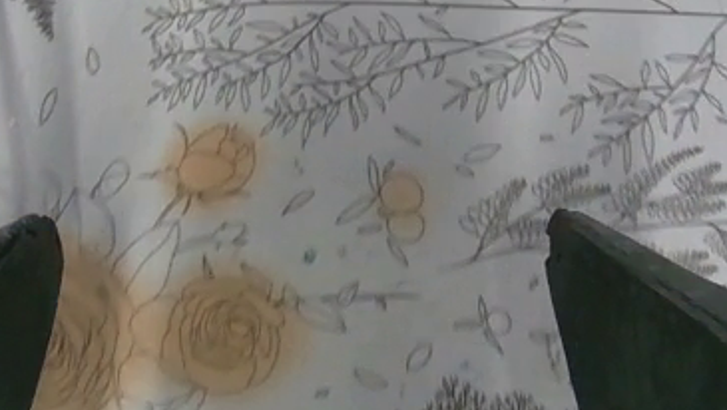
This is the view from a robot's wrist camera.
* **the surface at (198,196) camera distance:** 20.2cm.
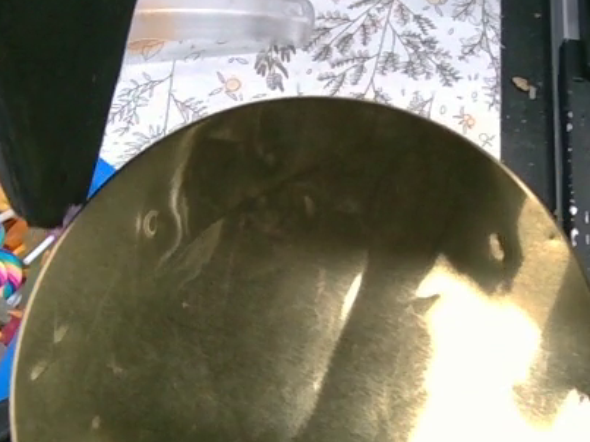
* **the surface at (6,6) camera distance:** 7.6cm.
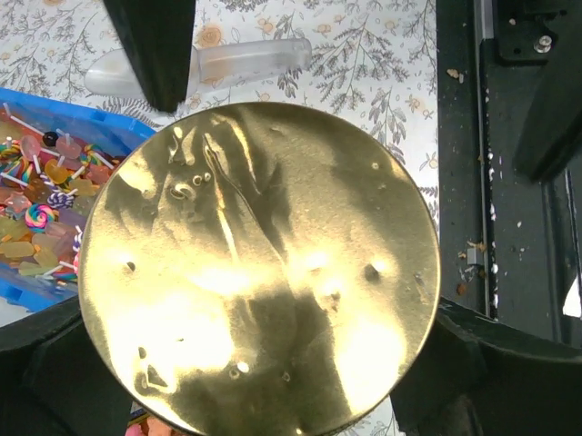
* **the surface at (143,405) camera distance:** 7.3cm.
